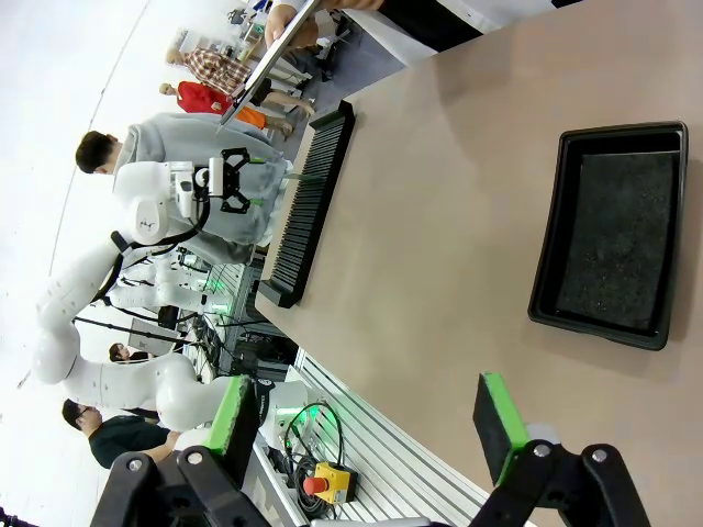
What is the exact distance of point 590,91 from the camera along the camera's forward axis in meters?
0.343

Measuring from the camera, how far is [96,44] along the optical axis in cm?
345.8

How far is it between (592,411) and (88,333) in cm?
469.9

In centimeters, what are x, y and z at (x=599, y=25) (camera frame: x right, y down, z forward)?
(28.9, -28.9, 33.5)

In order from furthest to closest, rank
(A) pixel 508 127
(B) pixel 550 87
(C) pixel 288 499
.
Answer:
(C) pixel 288 499
(A) pixel 508 127
(B) pixel 550 87

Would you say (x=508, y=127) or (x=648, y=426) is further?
(x=508, y=127)

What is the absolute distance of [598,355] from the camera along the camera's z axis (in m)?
0.290

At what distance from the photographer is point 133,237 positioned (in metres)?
0.786

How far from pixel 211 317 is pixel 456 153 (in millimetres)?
1793

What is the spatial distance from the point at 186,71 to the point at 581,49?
4.924 meters

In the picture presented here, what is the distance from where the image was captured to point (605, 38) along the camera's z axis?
327 mm

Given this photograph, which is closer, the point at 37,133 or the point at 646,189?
the point at 646,189

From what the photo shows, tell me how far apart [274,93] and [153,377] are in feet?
12.971

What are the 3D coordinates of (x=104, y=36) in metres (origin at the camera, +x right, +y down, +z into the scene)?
(-2.994, -2.829, 3.479)

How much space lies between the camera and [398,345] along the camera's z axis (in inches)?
21.02

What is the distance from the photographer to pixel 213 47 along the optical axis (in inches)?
163.81

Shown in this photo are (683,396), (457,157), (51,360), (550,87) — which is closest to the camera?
(683,396)

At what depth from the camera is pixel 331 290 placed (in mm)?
747

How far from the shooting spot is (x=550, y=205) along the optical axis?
341 mm

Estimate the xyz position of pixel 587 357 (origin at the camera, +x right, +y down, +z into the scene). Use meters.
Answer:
(0.205, 0.075, 0.299)

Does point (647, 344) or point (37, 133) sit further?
point (37, 133)

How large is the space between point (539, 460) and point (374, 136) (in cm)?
73.7

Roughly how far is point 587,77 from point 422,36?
15.20 inches
